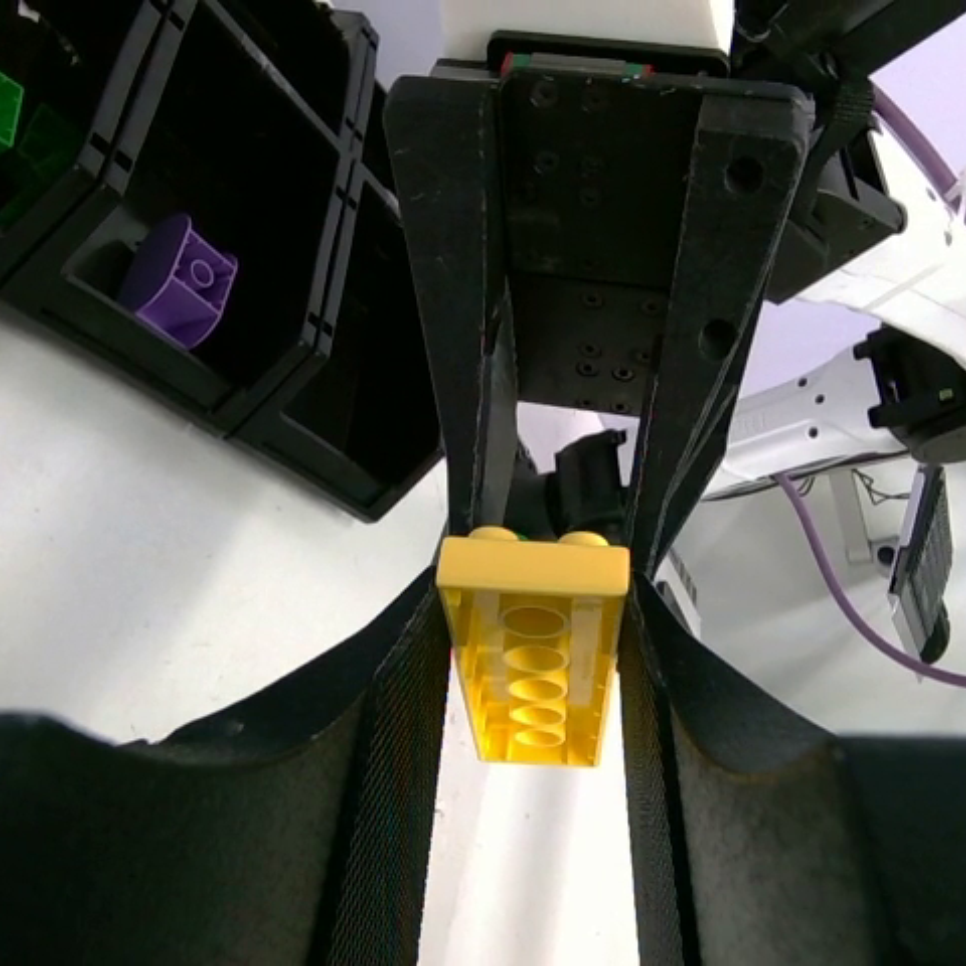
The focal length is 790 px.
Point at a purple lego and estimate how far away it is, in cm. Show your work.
Location: (178, 282)
Opposite edges: (140, 249), (222, 310)
Span in the image = √((222 − 140)² + (310 − 249)²) = 102 px
True span ≈ 4.9 cm
Depth = focal length × true span / span in the image = 790 × 4.9 / 102 = 38.0 cm
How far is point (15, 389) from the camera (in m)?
0.335
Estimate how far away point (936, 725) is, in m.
1.475
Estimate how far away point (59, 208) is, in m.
0.299
